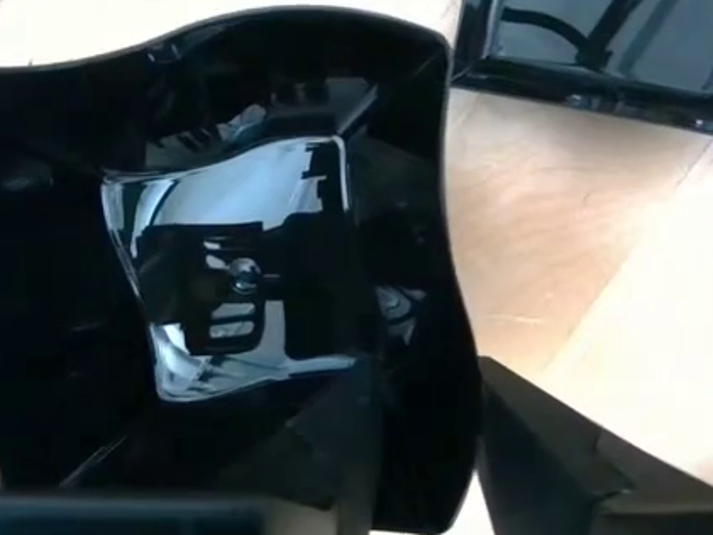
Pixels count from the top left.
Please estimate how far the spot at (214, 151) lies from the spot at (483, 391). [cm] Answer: around 6.8 cm
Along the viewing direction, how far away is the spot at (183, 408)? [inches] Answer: around 4.8 in
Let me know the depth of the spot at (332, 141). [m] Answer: around 0.107 m
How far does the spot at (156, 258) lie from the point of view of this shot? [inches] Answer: around 4.6 in
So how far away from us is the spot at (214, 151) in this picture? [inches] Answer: around 4.3 in
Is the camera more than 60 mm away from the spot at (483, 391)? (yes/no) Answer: yes
